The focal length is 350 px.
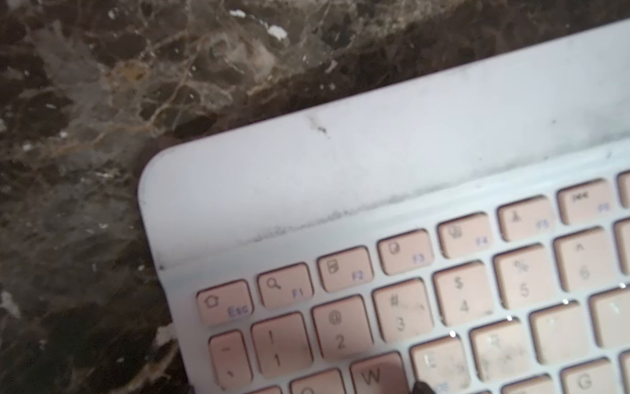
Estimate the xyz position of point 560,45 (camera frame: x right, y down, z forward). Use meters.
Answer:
(0.069, -0.040, 0.102)

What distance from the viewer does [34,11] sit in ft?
0.282

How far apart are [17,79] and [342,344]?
0.103 m

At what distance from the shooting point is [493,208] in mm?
95

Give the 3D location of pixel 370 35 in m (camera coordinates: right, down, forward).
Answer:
(0.018, -0.050, 0.119)

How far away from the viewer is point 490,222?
3.73 inches

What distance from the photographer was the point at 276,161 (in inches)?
3.54

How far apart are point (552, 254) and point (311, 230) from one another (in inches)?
2.57

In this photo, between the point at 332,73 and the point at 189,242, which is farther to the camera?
the point at 332,73

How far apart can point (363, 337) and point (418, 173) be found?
0.140 ft

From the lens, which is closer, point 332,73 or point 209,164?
point 209,164

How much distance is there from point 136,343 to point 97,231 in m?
0.030

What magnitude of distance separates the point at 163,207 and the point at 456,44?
114 millimetres

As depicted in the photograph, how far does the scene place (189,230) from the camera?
0.087 metres

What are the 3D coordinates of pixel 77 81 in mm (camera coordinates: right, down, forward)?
(-62, -28, 89)

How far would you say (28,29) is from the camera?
8.5 centimetres

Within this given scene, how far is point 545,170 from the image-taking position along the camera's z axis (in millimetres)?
97

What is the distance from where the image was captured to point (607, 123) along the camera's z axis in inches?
3.94

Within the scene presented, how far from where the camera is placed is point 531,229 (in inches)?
3.77
